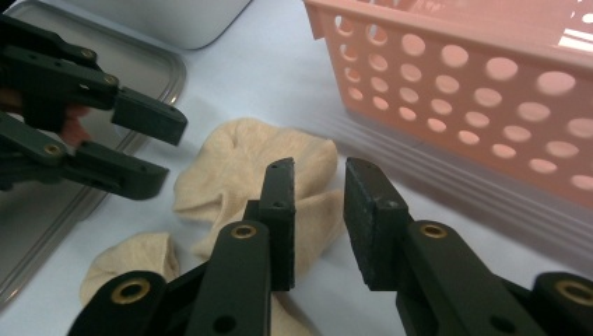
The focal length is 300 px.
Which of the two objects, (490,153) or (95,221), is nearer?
(490,153)

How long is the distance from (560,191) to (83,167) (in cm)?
21.4

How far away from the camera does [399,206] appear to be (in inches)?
2.83

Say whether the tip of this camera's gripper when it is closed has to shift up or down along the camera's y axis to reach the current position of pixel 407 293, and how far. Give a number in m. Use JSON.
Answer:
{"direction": "down", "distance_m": 0.020}

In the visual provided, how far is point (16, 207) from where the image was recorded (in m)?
0.221

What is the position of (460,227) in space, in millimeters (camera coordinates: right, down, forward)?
(80, 28, 145)

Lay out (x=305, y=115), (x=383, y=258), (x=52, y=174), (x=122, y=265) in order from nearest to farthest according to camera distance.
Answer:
(x=383, y=258)
(x=52, y=174)
(x=122, y=265)
(x=305, y=115)

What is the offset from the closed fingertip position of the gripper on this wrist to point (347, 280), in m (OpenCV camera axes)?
(0.017, 0.047, 0.036)

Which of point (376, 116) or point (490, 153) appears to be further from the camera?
point (376, 116)

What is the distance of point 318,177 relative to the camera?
139mm

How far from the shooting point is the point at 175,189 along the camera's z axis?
0.188 metres

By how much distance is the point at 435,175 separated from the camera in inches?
6.24

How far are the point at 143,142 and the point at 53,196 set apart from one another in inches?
2.93

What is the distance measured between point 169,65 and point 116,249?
154mm

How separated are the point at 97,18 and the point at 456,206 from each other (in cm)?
36.6

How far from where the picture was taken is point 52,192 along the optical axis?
21.8cm

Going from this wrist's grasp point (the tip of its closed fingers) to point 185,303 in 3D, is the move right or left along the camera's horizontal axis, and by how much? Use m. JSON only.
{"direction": "left", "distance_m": 0.031}

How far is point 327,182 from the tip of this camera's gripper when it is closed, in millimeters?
37

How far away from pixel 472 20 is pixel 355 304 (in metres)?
0.186

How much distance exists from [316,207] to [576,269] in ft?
0.370

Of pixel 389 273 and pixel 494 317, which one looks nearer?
pixel 494 317

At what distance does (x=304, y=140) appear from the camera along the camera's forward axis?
0.542 ft

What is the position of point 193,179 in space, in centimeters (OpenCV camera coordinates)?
(-6.2, 0.7, 18.6)

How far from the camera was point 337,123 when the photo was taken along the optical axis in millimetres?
187

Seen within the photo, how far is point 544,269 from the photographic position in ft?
0.427

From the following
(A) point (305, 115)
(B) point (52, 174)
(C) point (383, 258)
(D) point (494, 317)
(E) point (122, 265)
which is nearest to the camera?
(D) point (494, 317)

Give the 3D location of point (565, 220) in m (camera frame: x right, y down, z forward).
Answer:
(0.122, 0.023, 0.136)
